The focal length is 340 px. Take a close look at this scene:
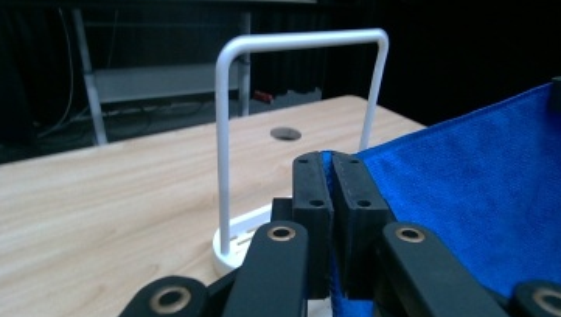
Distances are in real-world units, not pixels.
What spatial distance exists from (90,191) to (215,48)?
74.72 inches

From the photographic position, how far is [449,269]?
5.9 centimetres

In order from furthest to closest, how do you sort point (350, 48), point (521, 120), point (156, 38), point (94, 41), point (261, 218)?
point (156, 38)
point (94, 41)
point (350, 48)
point (261, 218)
point (521, 120)

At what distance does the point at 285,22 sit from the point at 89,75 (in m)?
1.377

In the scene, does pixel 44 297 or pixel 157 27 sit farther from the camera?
pixel 157 27

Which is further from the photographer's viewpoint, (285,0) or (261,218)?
(285,0)

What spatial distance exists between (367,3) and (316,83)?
134.8cm

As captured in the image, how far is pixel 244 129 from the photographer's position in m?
0.535

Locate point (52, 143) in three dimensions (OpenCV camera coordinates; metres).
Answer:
(-1.099, -0.071, 1.654)

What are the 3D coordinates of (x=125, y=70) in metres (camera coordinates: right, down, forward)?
(-0.703, -0.398, 1.552)

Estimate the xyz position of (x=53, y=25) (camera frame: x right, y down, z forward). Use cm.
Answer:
(-106.1, -62.2, 161.1)

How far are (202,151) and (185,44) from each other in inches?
68.31

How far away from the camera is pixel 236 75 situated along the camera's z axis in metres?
1.879

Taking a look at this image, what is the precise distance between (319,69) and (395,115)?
215.0 centimetres

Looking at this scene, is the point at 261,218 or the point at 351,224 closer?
the point at 351,224

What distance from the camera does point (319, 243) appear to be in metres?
0.079

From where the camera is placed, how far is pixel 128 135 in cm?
180.5

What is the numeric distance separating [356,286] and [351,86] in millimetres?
1578

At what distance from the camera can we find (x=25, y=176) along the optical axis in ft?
1.263

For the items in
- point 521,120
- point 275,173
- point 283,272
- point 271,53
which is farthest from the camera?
point 271,53

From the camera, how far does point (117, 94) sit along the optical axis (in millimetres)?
1574

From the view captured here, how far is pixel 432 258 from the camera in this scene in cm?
6.2

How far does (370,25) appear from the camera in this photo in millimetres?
1448
